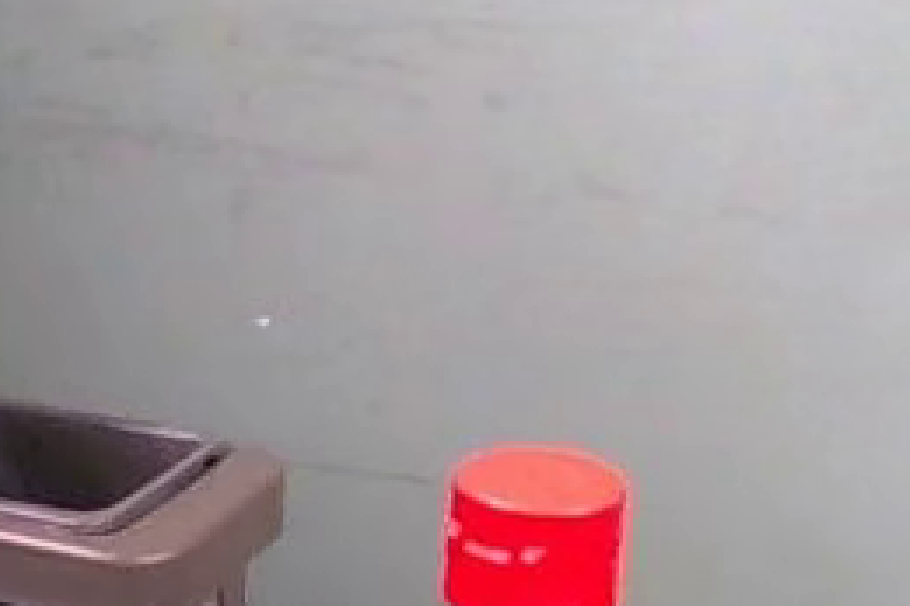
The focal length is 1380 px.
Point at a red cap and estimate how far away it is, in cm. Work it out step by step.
Location: (537, 513)
Edges: (446, 535), (620, 546)
Size in the image = √((620 − 446)² + (546 − 535)²) = 174 px
Real size ≈ 2.7 cm
Distance = focal length × real size / size in the image = 1380 × 2.7 / 174 = 21.4 cm
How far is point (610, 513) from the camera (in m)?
0.210
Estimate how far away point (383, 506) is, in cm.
84.9
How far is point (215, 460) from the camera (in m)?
0.260
